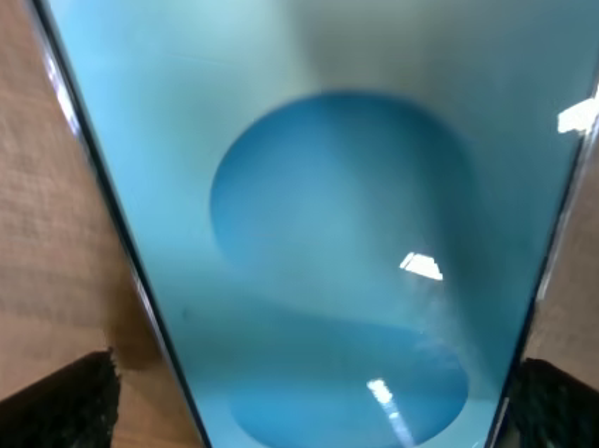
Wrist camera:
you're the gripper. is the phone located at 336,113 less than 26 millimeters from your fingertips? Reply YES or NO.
NO

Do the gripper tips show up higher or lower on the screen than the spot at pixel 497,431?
higher

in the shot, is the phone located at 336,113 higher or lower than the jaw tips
higher

